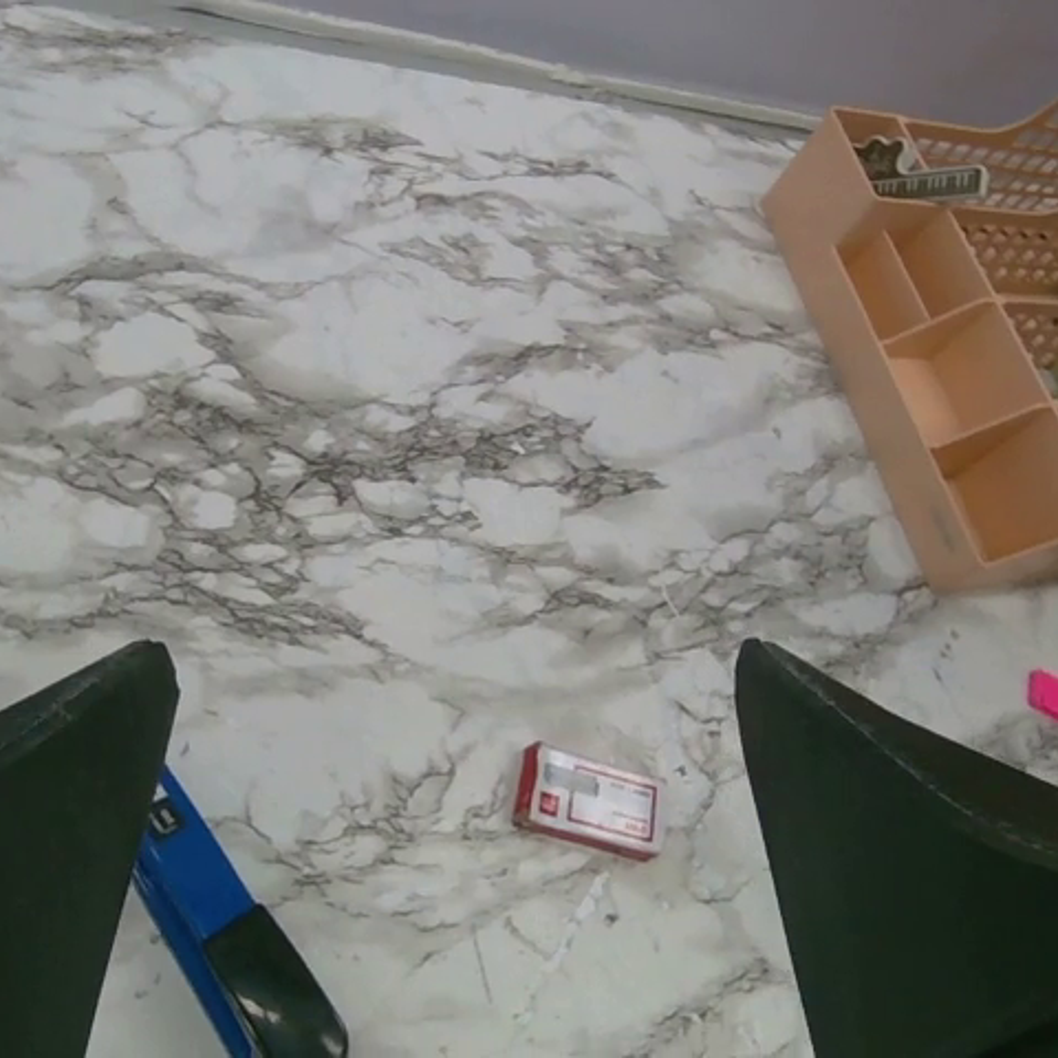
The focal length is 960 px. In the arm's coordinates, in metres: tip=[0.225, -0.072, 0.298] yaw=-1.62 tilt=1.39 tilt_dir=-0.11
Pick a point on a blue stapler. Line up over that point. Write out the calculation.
Blue stapler: pixel (252, 979)
Where the gripper would land: (260, 895)
Offset right in the picture ≈ -0.002 m
Offset up in the picture ≈ -0.029 m
Picture right, in the arm's axes = (cos(yaw), sin(yaw)) = (cos(-1.62), sin(-1.62)) = (-0.049, -0.999)
Picture up, in the arm's axes = (-sin(yaw), cos(yaw)) = (0.999, -0.049)
Move = offset right × picture right + offset up × picture up = -0.002 × (-0.049, -0.999) + (-0.029) × (0.999, -0.049) = (-0.029, 0.003) m
Goal = tip + move = (0.225, -0.072) + (-0.029, 0.003) = (0.196, -0.069) m
Length of the move = √((-0.029)² + 0.003²) = 0.029 m
Lined up before moving (within 0.02 m)? 0.029 ≥ 0.02, so no
